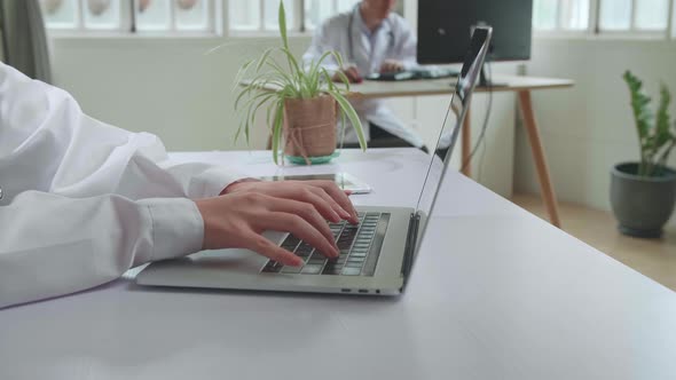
(1) Give the depth of point <170, 274> relative to the camera. Answer in cm. Digits only.
Solution: 108.3
(2) Please tell me the depth of the silver laptop @ <356, 244> as seen from the camera. Answer in cm. Digits only.
Solution: 112.3
(3) Camera-to-point <424, 307> range (cm)? Digits only.
Solution: 105.2
(4) Not the pixel distance, the real one: how far is the laptop keyboard @ <348, 247> from the silver laptop @ <356, 244> (cm)? Digits only.
Solution: 1.1
